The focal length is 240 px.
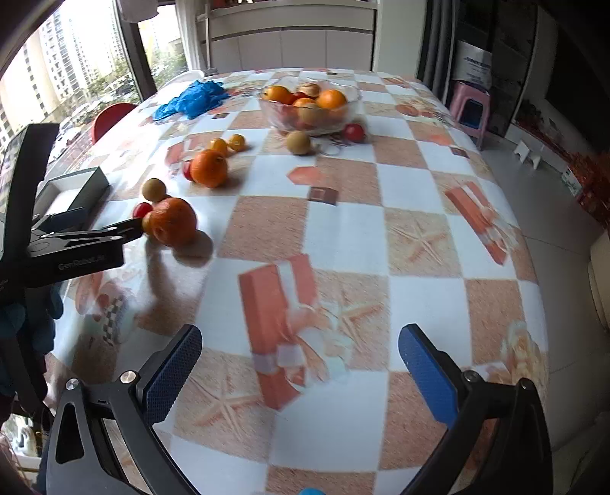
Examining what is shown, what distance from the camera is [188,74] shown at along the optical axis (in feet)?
2.954

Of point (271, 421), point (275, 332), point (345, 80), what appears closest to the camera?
point (271, 421)

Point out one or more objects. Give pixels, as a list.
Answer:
- pink plastic stool (471, 91)

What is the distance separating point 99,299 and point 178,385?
0.148m

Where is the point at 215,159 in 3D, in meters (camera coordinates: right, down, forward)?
(-0.075, -0.090, 0.186)

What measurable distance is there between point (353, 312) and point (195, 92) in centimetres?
43.4

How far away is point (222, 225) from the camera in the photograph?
183 mm

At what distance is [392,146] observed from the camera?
9.34 inches

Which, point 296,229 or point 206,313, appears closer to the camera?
point 206,313

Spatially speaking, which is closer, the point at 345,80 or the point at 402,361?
the point at 402,361

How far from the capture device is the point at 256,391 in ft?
0.389

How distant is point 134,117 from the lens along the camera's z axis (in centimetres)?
37.8

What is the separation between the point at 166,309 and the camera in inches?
5.74

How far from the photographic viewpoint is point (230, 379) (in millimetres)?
122

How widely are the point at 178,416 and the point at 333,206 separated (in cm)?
19.3

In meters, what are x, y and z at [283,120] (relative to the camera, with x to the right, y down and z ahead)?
(-0.018, -0.155, 0.226)

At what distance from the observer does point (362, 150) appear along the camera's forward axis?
0.232 meters

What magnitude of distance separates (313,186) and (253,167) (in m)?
0.068
